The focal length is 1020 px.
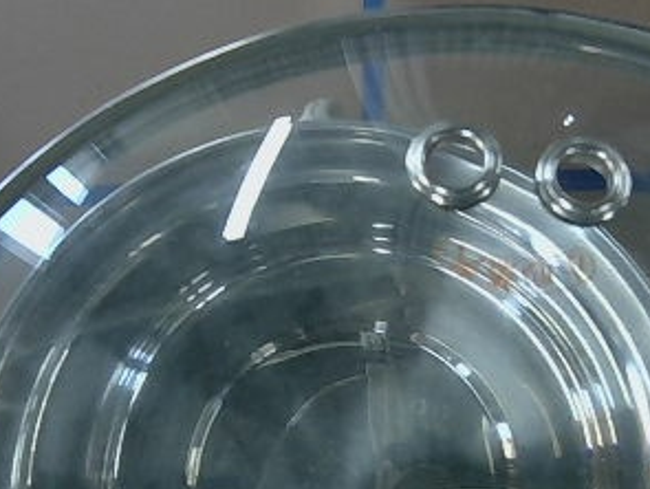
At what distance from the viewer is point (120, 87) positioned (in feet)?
1.608

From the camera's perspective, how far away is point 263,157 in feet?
0.684

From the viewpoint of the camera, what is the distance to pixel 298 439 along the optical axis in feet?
0.726

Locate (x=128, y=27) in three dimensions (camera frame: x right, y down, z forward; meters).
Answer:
(-0.091, -0.100, 0.496)

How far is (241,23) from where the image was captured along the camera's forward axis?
19.29 inches

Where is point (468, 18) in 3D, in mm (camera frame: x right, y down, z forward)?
(27, -43, 196)

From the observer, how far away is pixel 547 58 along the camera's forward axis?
0.648 feet

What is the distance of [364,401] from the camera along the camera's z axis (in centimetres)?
22.1

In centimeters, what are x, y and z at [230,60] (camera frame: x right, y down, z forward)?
(-1.8, -3.5, 20.2)

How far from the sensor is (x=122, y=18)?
1.630 ft

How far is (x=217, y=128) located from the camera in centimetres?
20.7

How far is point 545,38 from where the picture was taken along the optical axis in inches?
7.72
